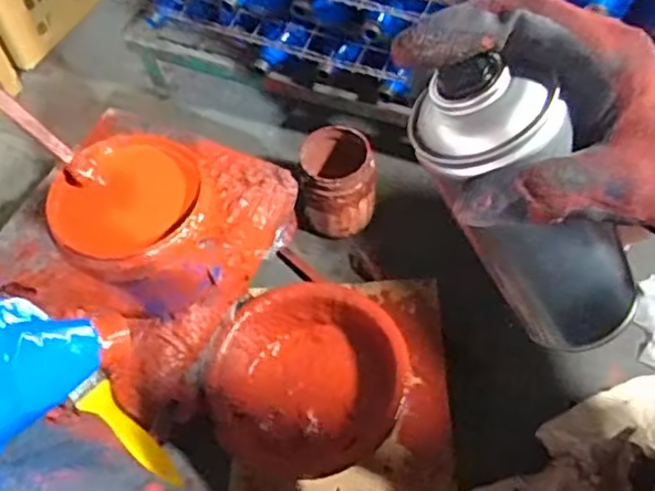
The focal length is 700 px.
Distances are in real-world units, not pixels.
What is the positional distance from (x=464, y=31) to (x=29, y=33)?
3.571ft

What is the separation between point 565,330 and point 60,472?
0.247 metres

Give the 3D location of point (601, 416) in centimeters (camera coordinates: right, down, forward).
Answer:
(30.7, 19.2, 77.9)

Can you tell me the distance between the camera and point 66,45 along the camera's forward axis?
1.192m

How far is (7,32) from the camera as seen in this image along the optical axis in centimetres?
111.8

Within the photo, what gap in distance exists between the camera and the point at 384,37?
852mm

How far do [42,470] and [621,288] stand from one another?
0.274 m

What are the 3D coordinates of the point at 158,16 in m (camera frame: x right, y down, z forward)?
(-0.234, -0.318, 0.974)

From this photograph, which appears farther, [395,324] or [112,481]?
[395,324]

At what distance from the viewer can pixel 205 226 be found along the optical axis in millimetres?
628

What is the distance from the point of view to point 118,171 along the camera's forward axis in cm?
65.7

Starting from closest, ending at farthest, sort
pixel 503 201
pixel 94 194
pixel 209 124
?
pixel 503 201, pixel 94 194, pixel 209 124

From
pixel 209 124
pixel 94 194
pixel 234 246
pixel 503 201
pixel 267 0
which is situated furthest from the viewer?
pixel 209 124

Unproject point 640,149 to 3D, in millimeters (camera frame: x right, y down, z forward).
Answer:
(119, -36, 264)

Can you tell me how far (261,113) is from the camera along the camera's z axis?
3.721 feet

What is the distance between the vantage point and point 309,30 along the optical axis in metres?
0.928

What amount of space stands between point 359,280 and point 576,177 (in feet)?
2.176

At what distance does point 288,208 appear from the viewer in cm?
80.5

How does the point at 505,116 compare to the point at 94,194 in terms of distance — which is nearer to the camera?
the point at 505,116

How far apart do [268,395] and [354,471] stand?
0.131 metres

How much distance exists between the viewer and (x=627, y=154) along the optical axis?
263 millimetres

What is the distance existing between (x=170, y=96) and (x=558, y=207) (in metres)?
0.987

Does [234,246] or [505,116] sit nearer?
[505,116]
